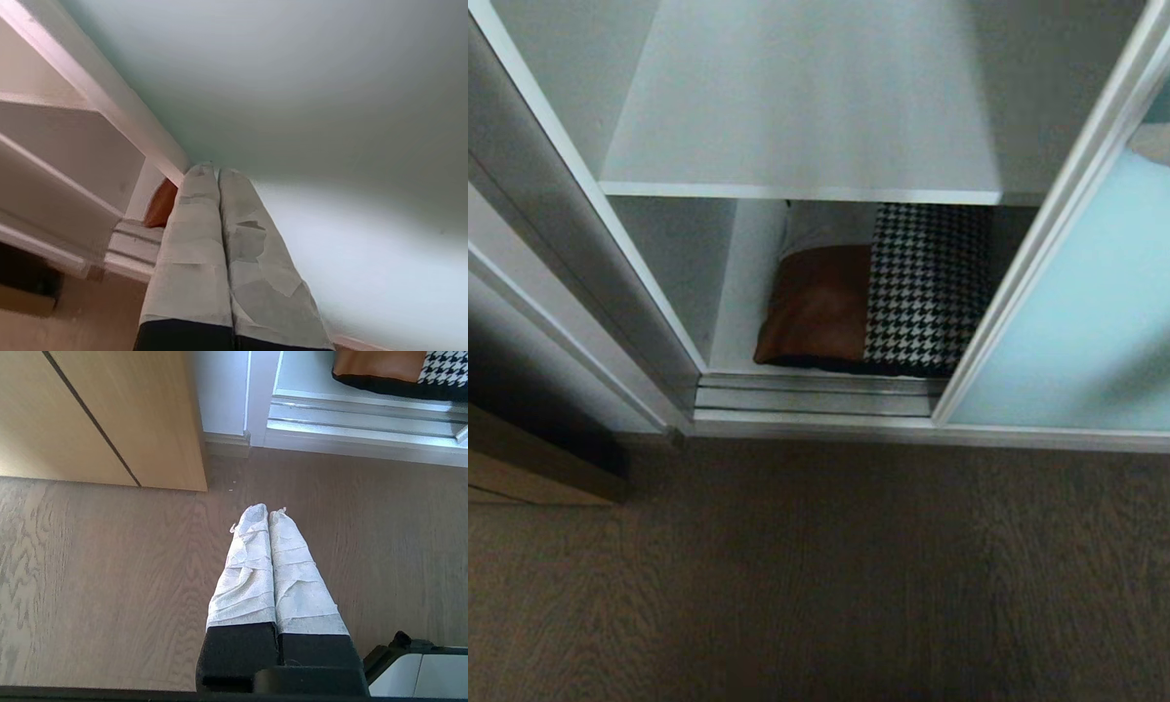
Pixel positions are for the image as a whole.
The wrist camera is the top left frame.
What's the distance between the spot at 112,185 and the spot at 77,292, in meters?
About 0.281 m

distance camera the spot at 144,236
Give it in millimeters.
About 821 mm

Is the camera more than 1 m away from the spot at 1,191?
No

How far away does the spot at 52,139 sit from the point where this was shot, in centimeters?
About 63.1 cm

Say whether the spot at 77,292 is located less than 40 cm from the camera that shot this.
No

